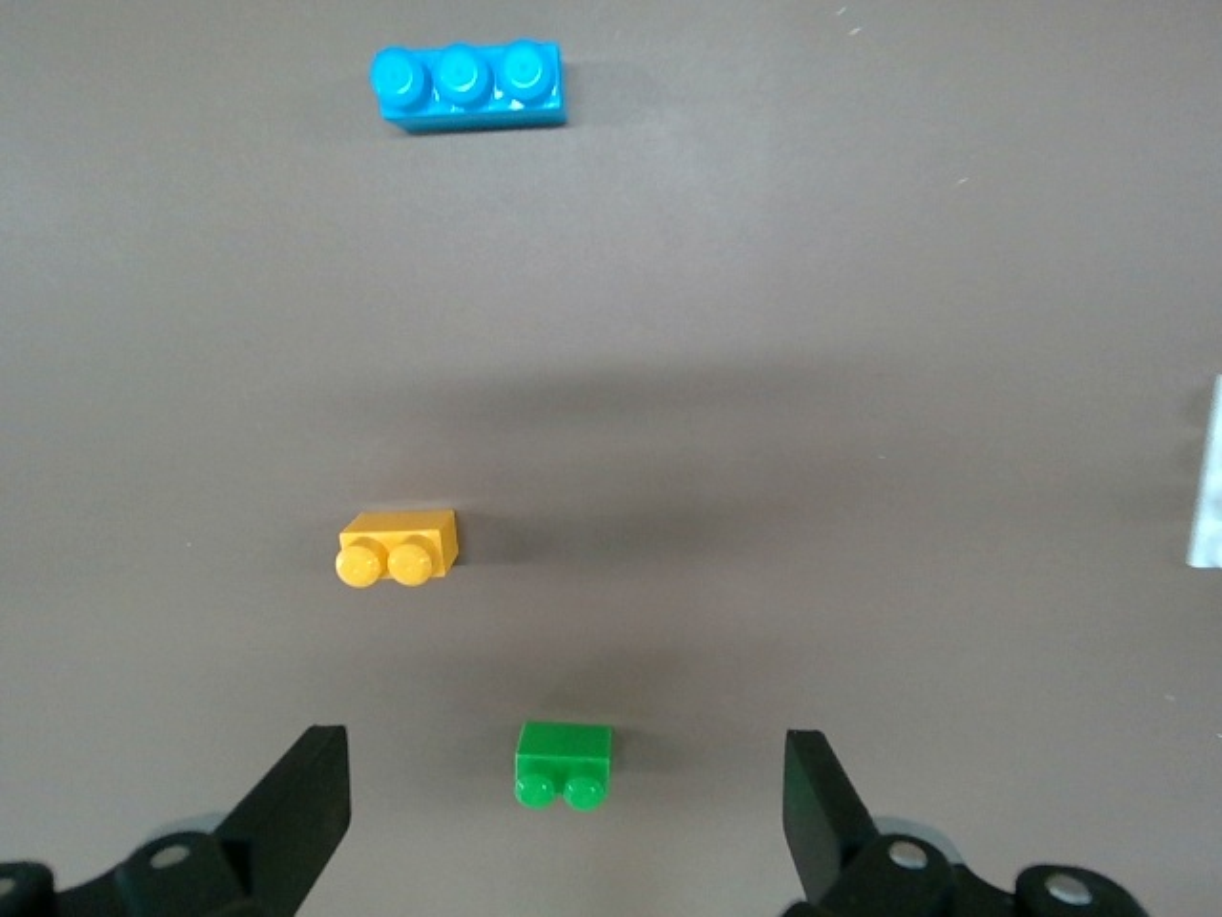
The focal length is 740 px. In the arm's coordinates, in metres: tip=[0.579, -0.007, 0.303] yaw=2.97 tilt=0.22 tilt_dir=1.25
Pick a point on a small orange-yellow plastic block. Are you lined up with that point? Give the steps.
Small orange-yellow plastic block: pixel (409, 549)
Going straight down, the gripper lands at: (615, 416)
Error right in the image ~ -0.121 m
Error up in the image ~ -0.065 m
Image right, in the arm's axes = (cos(yaw), sin(yaw)) = (cos(2.97), sin(2.97)) = (-0.985, 0.171)
Image up, in the arm's axes = (-sin(yaw), cos(yaw)) = (-0.171, -0.985)
Move = error right * image right + error up * image up = -0.121 * (-0.985, 0.171) + (-0.065) * (-0.171, -0.985) = (0.130, 0.043) m
Target = tip + move = (0.579, -0.007) + (0.130, 0.043) = (0.709, 0.036) m
Length of the move = sqrt(0.130**2 + 0.043**2) = 0.137 m
Lined up (within 0.02 m)? 0.137 >= 0.02, so no
